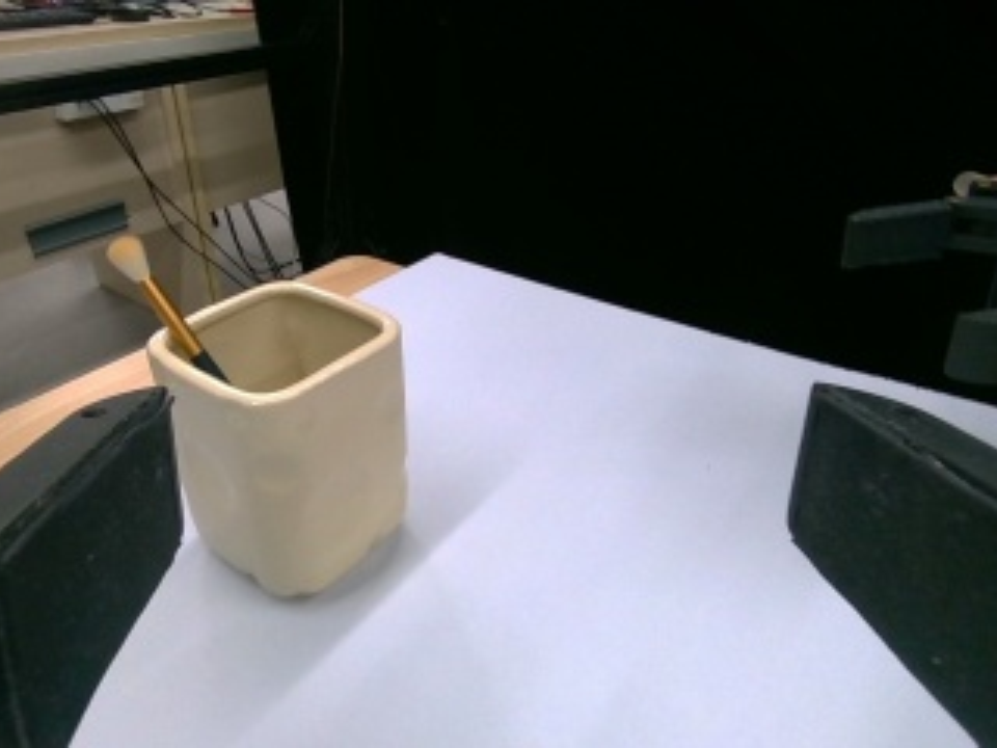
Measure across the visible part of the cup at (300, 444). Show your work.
Physical size ≈ 13.0 cm
Edges: (259, 289), (336, 578)
Size in the image = √((336 - 259)² + (578 - 289)²) = 299 px
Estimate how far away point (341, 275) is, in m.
0.624
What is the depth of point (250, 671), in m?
0.261
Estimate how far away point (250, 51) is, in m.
1.195
